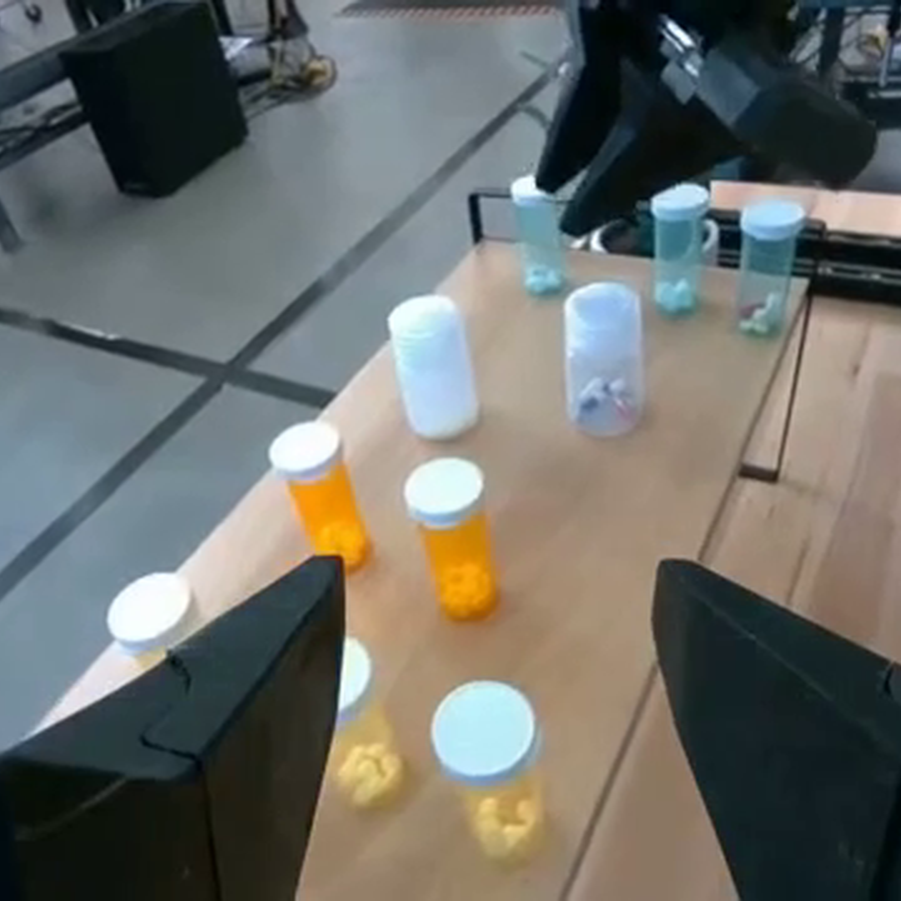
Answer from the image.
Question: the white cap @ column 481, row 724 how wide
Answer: About 2.6 cm

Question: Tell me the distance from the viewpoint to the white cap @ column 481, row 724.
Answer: About 20.2 cm

